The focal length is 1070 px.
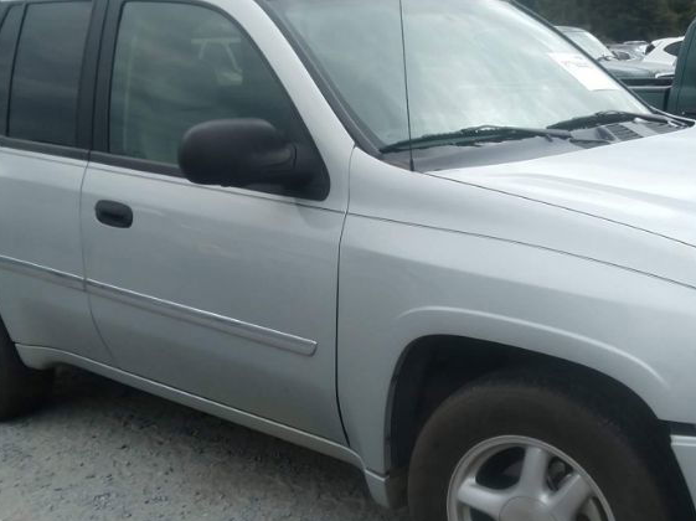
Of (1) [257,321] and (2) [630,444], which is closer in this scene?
(2) [630,444]

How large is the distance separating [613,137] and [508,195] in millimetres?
874

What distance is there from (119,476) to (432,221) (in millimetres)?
1967

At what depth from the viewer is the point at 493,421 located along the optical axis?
102 inches

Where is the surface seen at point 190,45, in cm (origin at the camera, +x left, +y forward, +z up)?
(50, 358, 69)

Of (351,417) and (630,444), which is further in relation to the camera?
(351,417)

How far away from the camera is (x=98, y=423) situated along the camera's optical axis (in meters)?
4.70

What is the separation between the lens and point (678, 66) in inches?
312

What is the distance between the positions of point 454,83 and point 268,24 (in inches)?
23.2

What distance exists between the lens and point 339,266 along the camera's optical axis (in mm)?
2938

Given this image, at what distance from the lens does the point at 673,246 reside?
7.69 ft

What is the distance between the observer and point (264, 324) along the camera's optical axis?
3.18 metres

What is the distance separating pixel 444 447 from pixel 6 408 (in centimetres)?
258

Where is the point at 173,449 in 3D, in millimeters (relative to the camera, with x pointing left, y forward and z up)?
(703, 4356, -765)

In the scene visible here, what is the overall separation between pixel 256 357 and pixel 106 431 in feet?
5.27

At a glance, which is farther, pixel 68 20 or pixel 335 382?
pixel 68 20

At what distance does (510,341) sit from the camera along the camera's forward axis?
2522mm

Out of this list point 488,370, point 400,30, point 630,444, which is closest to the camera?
point 630,444

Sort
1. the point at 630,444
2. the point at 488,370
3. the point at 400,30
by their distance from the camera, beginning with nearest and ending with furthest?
the point at 630,444 → the point at 488,370 → the point at 400,30

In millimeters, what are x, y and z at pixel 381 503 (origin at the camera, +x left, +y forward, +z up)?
(-94, 3014, -691)

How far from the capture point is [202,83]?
351 centimetres

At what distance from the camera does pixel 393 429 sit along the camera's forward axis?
294 centimetres

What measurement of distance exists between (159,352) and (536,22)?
189 centimetres
